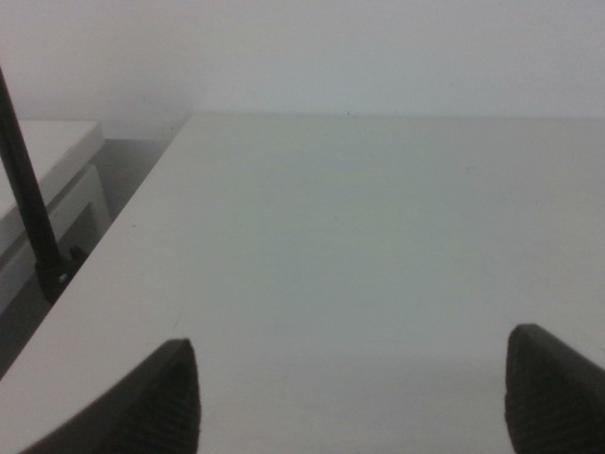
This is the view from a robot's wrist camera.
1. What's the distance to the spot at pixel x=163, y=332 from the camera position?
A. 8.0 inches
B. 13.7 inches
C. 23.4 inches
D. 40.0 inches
B
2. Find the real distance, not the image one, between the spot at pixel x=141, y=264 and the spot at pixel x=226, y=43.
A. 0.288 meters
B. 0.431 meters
A
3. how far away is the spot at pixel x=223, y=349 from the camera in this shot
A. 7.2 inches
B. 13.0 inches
B
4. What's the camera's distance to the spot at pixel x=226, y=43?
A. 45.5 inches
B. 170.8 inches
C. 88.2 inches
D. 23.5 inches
D
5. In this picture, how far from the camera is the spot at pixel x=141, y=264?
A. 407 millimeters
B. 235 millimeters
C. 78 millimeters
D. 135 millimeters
A
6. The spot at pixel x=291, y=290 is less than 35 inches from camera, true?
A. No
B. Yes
B
